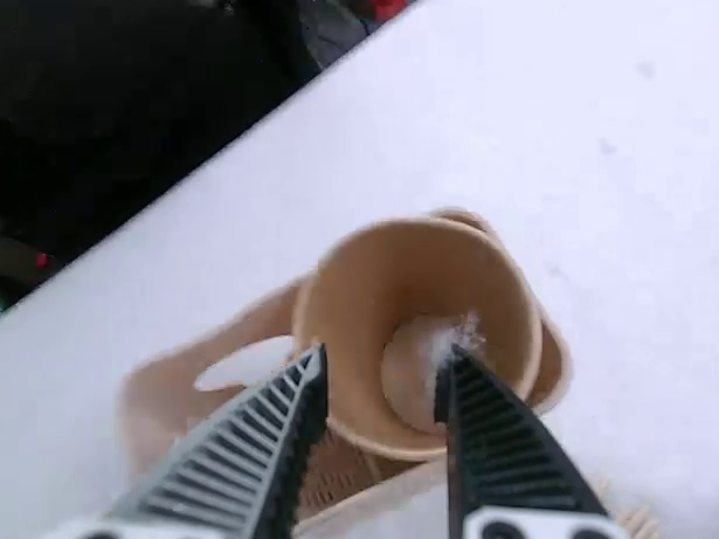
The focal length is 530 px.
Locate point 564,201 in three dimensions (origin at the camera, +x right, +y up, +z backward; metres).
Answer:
(0.133, 0.044, -0.345)

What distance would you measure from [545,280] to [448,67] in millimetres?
179

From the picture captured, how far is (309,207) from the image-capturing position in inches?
15.02

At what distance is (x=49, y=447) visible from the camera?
35.7cm

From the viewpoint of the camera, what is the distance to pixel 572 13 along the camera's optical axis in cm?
39.3

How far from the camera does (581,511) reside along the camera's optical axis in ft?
0.267

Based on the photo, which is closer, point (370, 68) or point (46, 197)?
point (370, 68)

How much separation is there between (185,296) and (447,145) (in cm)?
21.6

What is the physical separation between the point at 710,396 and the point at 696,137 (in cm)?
16.5

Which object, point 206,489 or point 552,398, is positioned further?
point 552,398

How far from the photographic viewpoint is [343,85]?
41.2cm

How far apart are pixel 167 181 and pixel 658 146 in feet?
1.832

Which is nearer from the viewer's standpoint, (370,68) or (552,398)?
(552,398)

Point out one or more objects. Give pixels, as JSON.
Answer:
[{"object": "paper cup", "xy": [449, 280]}]

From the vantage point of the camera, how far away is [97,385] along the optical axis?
367mm

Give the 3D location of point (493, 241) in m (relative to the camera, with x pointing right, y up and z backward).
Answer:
(0.043, 0.009, -0.171)

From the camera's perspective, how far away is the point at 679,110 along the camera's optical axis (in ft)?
1.149

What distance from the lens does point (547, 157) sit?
35.8cm
